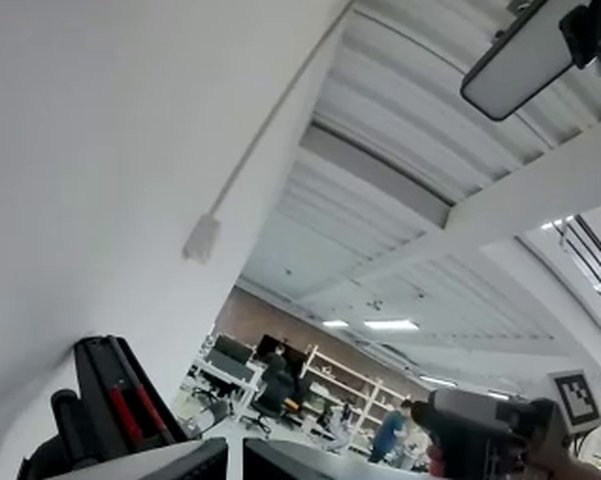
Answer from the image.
closest to cam between the spot at pixel x=129, y=147 and the spot at pixel x=347, y=264? Answer: The spot at pixel x=129, y=147
closest to cam between the spot at pixel x=296, y=208 and the spot at pixel x=130, y=336? Answer: The spot at pixel x=130, y=336
closest to cam between the spot at pixel x=89, y=63 and the spot at pixel x=343, y=121? Answer: The spot at pixel x=89, y=63
What distance separates the spot at pixel x=129, y=147 from the spot at pixel x=89, y=63? Answer: 10 cm
What's the distance from my viewpoint to the spot at pixel x=76, y=241? Answer: 21 cm
The spot at pixel x=130, y=336 to the spot at pixel x=296, y=208, how far? Answer: 265 cm
